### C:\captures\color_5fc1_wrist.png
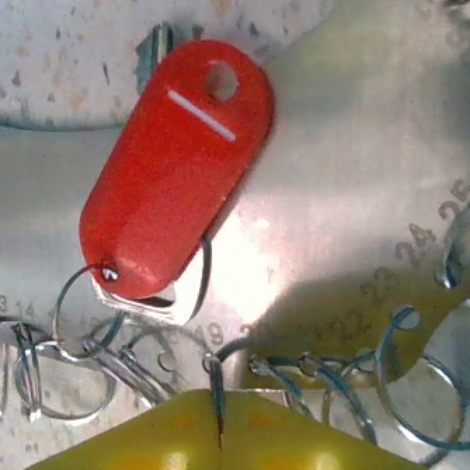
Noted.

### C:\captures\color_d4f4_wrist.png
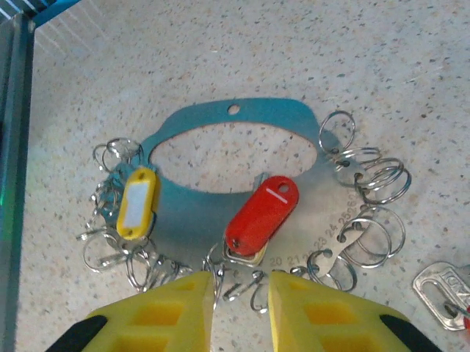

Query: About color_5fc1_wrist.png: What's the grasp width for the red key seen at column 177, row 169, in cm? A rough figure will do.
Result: approximately 2 cm
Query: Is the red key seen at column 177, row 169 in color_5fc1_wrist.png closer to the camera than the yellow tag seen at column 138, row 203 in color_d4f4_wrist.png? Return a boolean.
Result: true
